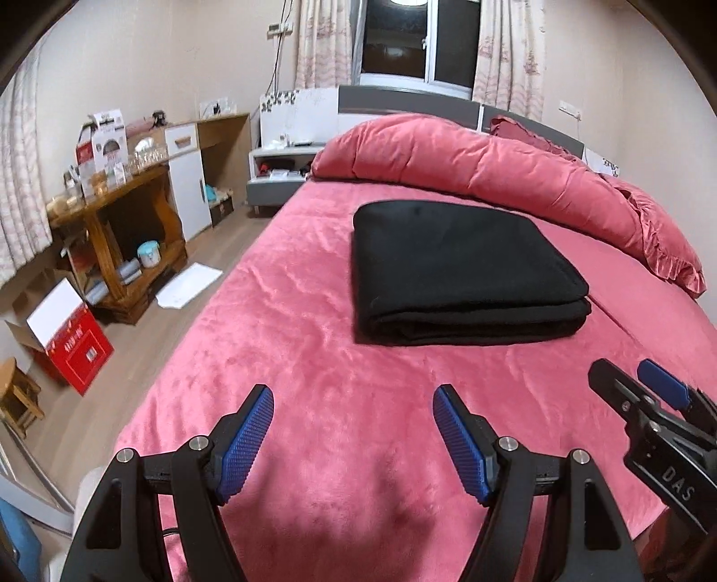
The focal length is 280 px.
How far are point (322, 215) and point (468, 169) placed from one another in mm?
406

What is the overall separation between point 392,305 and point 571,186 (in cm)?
75.7

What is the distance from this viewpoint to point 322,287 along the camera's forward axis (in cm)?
33.9

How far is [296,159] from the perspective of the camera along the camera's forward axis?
1.611 metres

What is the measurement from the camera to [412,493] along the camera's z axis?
0.538 ft

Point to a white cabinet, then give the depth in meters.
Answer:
(188,188), 1.156 meters

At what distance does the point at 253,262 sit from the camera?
397 millimetres

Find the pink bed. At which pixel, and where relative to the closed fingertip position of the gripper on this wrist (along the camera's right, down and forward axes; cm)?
(287, 358), offset (-6.2, 1.0, 12.5)

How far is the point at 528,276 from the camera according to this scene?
25.7cm

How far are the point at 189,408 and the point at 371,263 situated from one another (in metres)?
0.226

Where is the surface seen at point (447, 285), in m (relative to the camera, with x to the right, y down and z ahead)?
(0.089, -0.025, 0.248)

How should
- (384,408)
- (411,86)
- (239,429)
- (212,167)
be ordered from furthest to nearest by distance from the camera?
1. (212,167)
2. (411,86)
3. (384,408)
4. (239,429)

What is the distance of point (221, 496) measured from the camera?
0.058m

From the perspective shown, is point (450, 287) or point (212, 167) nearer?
point (450, 287)

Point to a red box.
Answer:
(76, 345)

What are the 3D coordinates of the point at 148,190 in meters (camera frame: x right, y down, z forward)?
(-0.929, -0.556, 0.904)

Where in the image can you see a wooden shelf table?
(112, 242)

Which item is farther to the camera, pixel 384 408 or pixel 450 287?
pixel 450 287

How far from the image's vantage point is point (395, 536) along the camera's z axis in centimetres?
13.9

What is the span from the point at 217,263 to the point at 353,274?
1.142 metres

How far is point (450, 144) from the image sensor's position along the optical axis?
589 mm

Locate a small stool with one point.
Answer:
(18, 399)
